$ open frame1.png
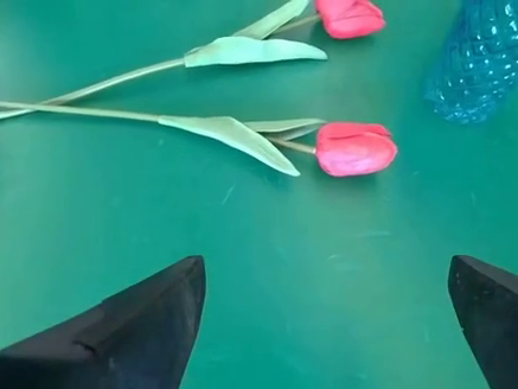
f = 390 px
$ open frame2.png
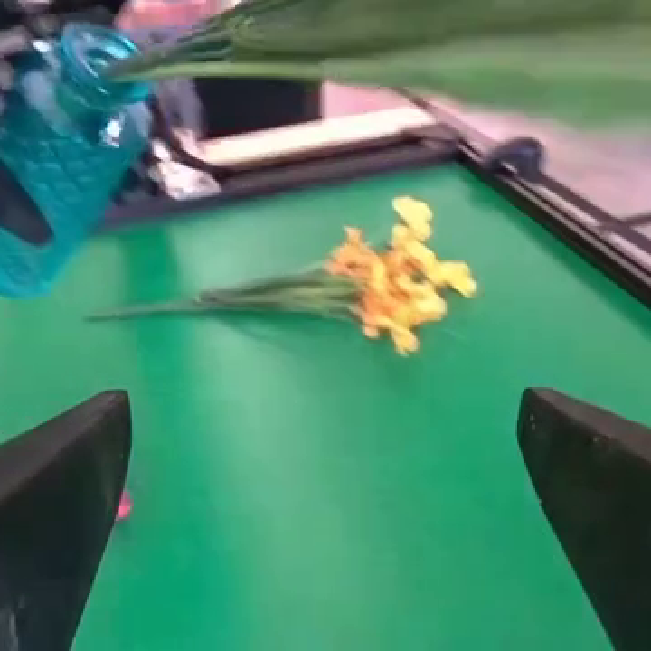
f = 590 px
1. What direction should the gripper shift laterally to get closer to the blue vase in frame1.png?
right
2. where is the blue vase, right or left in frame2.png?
left
